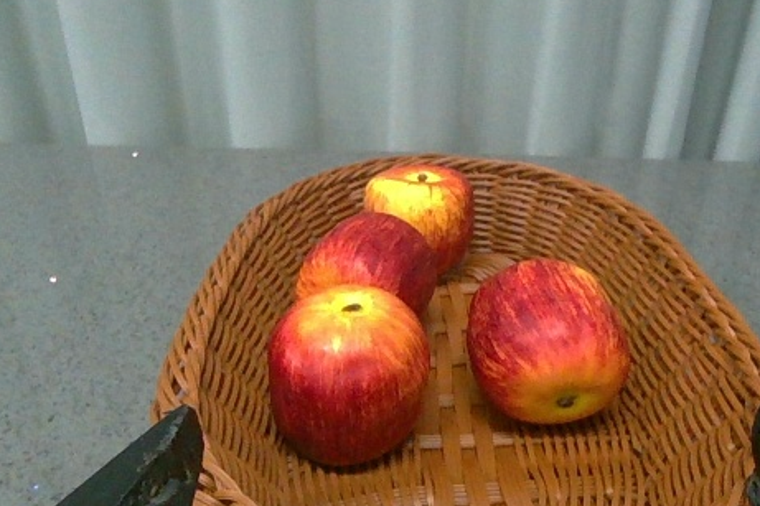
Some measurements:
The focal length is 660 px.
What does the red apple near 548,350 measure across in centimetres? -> 6.6 cm
